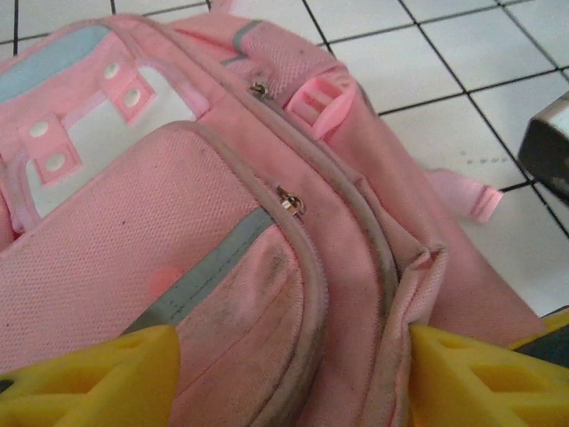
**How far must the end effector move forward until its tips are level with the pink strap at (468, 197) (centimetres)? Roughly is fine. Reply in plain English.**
About 18cm.

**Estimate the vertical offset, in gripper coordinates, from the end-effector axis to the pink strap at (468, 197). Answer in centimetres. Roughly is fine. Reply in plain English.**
Go 3cm down.

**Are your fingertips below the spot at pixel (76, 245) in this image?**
Yes.

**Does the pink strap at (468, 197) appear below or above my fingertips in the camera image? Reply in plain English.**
The pink strap at (468, 197) appears above the fingertips in the camera image.

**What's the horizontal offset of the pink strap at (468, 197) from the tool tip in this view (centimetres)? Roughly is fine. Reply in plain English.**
Probably 14cm to the right.

